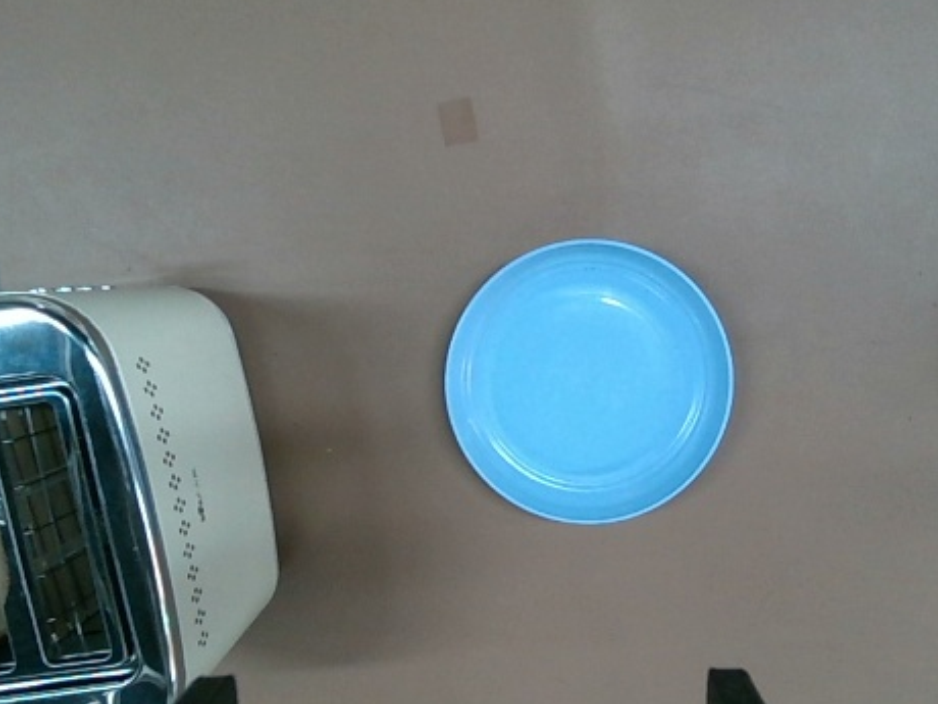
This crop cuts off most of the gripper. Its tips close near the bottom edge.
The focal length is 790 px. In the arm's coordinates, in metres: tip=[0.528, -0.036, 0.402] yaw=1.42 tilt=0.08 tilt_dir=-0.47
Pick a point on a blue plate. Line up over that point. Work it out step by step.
Blue plate: pixel (588, 370)
Spot straight below the gripper: (528, 384)
Error right in the image ≈ 0.042 m
Error up in the image ≈ 0.008 m
Image right, in the arm's axes = (cos(yaw), sin(yaw)) = (cos(1.42), sin(1.42)) = (0.150, 0.989)
Image up, in the arm's axes = (-sin(yaw), cos(yaw)) = (-0.989, 0.150)
Move = error right × image right + error up × image up = 0.042 × (0.150, 0.989) + 0.008 × (-0.989, 0.150) = (-0.002, 0.043) m
Target = tip + move = (0.528, -0.036) + (-0.002, 0.043) = (0.526, 0.007) m
Distance to move = √((-0.002)² + 0.043²) = 0.043 m
Lined up already (within 0.02 m)? 0.043 ≥ 0.02, so no
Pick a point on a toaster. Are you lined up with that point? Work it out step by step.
Toaster: pixel (94, 403)
Spot straight below the gripper: (528, 384)
Error right in the image ≈ -0.211 m
Error up in the image ≈ 0.022 m, after correcting for the viewing angle (in raw pixels, the point is below the landing spot)
Image right, in the arm's axes = (cos(yaw), sin(yaw)) = (cos(1.42), sin(1.42)) = (0.150, 0.989)
Image up, in the arm's axes = (-sin(yaw), cos(yaw)) = (-0.989, 0.150)
Move = error right × image right + error up × image up = -0.211 × (0.150, 0.989) + 0.022 × (-0.989, 0.150) = (-0.053, -0.205) m
Target = tip + move = (0.528, -0.036) + (-0.053, -0.205) = (0.475, -0.241) m
Distance to move = √((-0.053)² + (-0.205)²) = 0.212 m
Lined up (within 0.02 m)? 0.212 ≥ 0.02, so no
